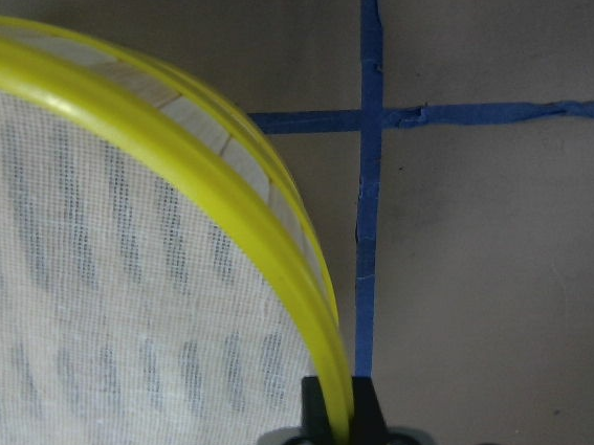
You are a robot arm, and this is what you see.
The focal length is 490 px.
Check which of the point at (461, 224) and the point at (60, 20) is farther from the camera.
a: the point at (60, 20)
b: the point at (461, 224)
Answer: b
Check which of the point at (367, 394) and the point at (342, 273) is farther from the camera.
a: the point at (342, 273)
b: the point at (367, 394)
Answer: a
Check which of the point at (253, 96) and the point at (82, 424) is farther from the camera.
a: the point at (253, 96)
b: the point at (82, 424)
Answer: a
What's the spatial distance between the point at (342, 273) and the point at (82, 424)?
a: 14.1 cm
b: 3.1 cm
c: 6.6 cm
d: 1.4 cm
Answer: a
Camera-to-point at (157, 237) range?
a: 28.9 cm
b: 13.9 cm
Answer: b
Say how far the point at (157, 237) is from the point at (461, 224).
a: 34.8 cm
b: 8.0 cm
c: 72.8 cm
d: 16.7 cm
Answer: d
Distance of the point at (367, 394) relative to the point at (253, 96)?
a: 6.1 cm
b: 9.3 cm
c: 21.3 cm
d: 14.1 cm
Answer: d
